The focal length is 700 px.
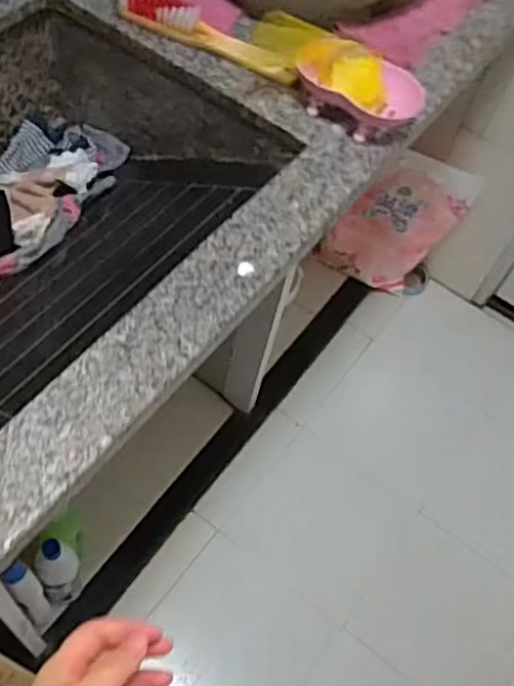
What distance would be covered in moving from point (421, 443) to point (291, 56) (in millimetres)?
965

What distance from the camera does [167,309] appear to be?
65.6 centimetres

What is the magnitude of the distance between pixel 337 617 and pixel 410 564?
0.252 metres

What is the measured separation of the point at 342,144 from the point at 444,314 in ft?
3.257

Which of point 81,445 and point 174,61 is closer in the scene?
point 81,445

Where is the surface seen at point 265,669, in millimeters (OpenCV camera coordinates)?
(16, 592, 1221)

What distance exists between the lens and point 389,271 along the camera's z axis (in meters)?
1.650

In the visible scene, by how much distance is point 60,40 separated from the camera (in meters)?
0.953

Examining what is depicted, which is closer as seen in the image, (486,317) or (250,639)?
(250,639)

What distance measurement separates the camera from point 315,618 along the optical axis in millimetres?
1274

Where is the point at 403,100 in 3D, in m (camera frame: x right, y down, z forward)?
(0.162, -0.267, 0.814)

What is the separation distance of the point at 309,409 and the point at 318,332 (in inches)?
6.98

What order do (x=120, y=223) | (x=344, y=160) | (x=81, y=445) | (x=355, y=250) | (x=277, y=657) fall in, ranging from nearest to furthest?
(x=81, y=445)
(x=344, y=160)
(x=120, y=223)
(x=277, y=657)
(x=355, y=250)

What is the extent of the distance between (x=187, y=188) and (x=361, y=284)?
0.852 m

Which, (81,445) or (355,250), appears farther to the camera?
(355,250)

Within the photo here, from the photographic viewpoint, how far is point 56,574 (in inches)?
40.95

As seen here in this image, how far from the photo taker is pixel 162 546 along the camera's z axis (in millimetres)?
1310

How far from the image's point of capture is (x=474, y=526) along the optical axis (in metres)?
1.476

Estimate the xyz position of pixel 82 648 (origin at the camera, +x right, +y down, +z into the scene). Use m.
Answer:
(-0.112, 0.196, 0.426)

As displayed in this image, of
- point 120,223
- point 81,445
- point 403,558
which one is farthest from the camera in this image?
point 403,558

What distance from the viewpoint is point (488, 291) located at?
67.21 inches

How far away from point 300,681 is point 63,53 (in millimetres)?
1090

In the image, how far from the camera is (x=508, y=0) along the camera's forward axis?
3.343 feet
